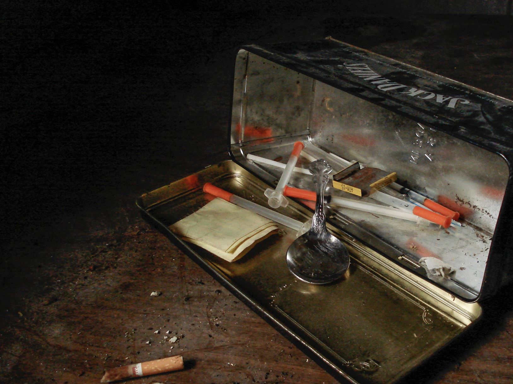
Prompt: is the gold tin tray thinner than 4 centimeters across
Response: no

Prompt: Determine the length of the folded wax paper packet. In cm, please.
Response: 6.7

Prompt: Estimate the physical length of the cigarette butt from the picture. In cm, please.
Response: 4.1

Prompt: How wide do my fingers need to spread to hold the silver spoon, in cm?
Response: 3.0

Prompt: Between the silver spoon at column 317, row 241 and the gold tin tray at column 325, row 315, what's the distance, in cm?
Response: 5.5

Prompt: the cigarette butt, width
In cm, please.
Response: 0.6

